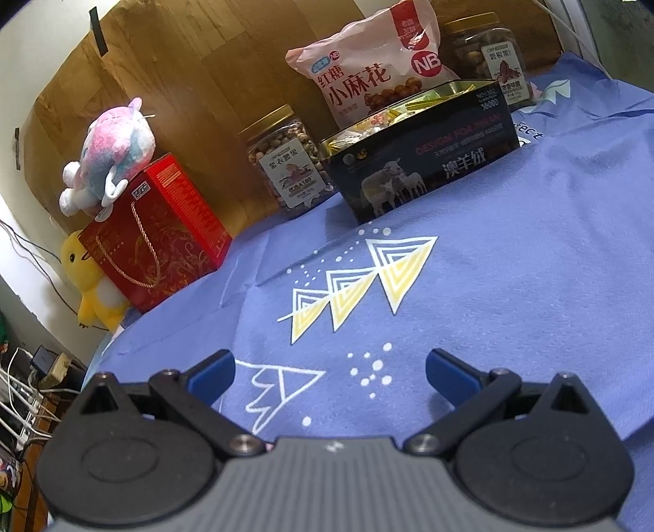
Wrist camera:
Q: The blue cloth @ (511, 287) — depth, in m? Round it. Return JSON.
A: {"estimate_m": 0.17}
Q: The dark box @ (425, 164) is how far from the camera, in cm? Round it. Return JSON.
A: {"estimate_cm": 27}
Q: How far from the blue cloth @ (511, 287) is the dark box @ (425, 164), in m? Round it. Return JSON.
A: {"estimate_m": 0.16}
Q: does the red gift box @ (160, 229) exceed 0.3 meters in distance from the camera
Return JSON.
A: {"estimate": true}
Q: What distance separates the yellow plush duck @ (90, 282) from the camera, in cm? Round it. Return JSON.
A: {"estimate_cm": 43}
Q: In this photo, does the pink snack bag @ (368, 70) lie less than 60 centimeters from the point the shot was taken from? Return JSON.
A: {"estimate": true}
